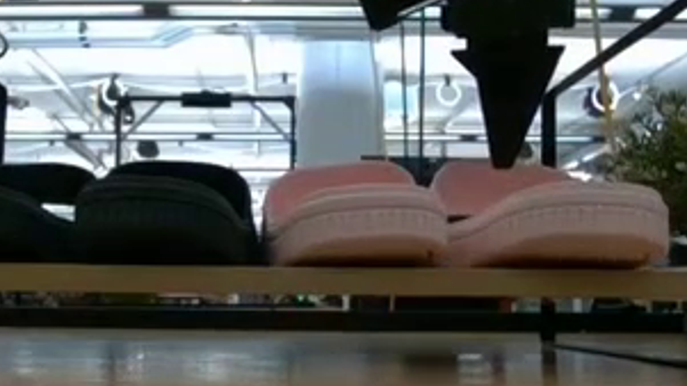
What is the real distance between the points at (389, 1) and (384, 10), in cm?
0.6
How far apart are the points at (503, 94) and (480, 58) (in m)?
0.03
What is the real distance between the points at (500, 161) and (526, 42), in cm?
7.5
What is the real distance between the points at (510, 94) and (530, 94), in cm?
1.1
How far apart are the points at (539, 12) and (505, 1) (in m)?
0.02
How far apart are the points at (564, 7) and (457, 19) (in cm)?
4.7
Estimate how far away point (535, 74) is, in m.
0.41
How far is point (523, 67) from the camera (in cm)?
41.2
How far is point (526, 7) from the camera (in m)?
0.34
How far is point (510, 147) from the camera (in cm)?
43.1
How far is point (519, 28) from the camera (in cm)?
34.2
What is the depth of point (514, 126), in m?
0.42
